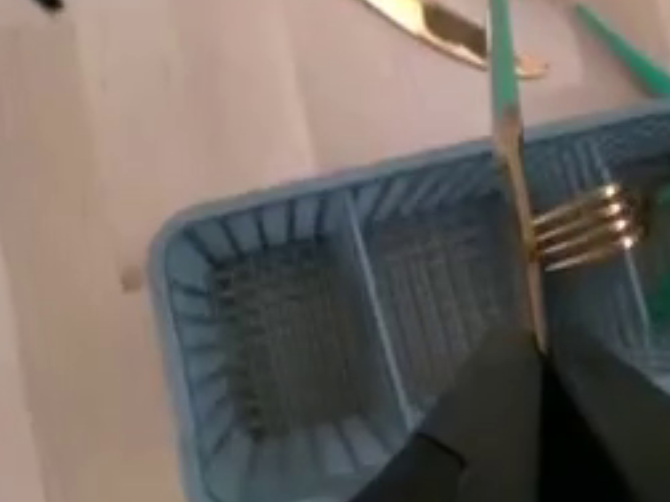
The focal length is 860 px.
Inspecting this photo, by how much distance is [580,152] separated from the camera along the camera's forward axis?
0.296 metres

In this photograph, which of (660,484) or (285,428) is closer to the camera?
(660,484)

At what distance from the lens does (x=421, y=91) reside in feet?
1.361

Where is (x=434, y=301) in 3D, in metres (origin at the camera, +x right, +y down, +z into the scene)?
(0.047, 0.023, 0.399)

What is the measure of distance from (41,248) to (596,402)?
0.352 meters

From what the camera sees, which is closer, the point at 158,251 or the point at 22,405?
the point at 158,251

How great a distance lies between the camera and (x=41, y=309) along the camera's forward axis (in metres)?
0.395

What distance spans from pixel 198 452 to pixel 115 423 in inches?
6.27

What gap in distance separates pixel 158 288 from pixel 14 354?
0.525 ft

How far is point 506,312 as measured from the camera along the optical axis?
0.398 m

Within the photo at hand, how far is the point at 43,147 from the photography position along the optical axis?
0.404 metres

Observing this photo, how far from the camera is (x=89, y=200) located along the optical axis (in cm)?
40.2

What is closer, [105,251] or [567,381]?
[567,381]

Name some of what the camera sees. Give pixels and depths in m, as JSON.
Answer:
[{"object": "fork", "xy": [580, 232], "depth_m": 0.285}]

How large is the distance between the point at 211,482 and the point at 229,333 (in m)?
0.152

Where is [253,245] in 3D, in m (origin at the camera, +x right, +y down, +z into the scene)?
(-0.032, -0.002, 0.373)

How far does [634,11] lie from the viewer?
0.424 metres

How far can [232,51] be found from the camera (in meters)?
0.412
